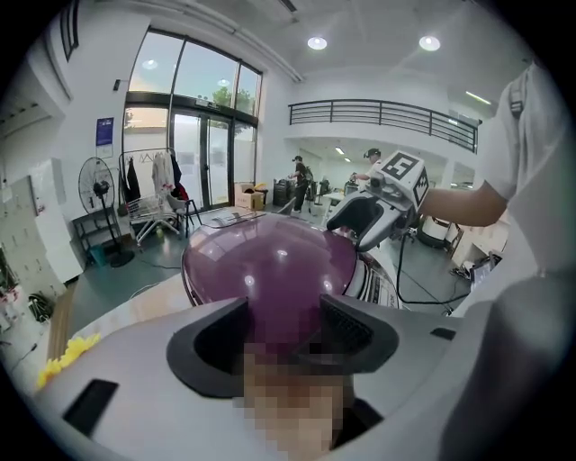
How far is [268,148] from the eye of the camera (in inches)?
163.98

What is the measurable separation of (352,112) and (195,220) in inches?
214.72

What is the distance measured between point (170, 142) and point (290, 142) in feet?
14.120

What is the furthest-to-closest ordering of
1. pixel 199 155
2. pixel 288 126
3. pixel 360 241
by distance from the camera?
pixel 288 126
pixel 199 155
pixel 360 241

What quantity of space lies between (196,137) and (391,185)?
3816 mm

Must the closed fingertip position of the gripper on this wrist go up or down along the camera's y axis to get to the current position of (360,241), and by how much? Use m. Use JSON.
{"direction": "up", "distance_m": 0.038}

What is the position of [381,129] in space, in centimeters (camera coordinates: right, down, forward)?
(290.8, -307.1, 298.8)

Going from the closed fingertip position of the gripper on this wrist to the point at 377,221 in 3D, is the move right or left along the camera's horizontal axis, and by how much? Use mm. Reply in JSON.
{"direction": "right", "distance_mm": 139}

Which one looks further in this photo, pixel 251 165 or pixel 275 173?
pixel 275 173

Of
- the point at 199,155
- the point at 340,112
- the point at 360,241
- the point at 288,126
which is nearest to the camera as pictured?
the point at 360,241

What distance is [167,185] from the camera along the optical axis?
1763 mm

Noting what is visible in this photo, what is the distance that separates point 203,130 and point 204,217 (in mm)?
2152

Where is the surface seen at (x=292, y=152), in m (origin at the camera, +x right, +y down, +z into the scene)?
(0.376, -3.367, 5.320)

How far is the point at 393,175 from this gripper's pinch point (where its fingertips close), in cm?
25.0

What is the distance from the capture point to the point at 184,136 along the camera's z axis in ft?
7.351

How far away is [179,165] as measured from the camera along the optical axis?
2.408 m

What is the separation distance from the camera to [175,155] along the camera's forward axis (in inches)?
84.64

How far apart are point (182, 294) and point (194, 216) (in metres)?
3.320

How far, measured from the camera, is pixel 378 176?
20.9 centimetres

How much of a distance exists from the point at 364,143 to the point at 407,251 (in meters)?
3.599

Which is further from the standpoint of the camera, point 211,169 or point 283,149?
point 283,149

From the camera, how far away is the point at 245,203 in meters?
3.644

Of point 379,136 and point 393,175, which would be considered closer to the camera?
point 393,175

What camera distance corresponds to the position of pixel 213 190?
3.372m

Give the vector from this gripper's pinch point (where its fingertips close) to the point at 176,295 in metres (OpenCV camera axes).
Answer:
(-0.326, 0.138, 0.209)

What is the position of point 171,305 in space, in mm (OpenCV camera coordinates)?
(-314, 208, 286)

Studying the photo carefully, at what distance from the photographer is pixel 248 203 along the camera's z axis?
3556 mm
